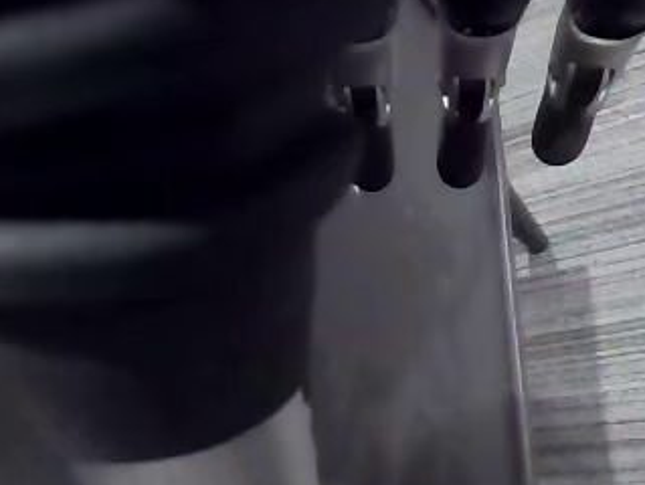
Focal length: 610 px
How much distance separates the camera from the surface at 87,453? I need it in m. Round it. Just the number.
0.06
Camera distance of the surface at 563,437? I need it in m. Round it. Just the number.
0.59
How much greater is the camera distance to the surface at 375,106 than to the surface at 45,445? I need it in m. Round it. Just the number.
0.02
How much distance separates the camera from the surface at 338,265? I need it in m. Round it. Just the number.
0.25
I'm wondering how far the surface at 45,445 is from the surface at 563,437. I need it in m. Round it. Just the number.
0.57
Tell me the distance between the camera and the surface at 310,253. I need it in m. Round it. Just the number.
0.06
Depth estimate for the surface at 223,281, please. I need it in m. Round it. Just the number.
0.05
Estimate the true distance between the surface at 87,453 and the surface at 338,265. I need it in m. Round it. Just the number.
0.19
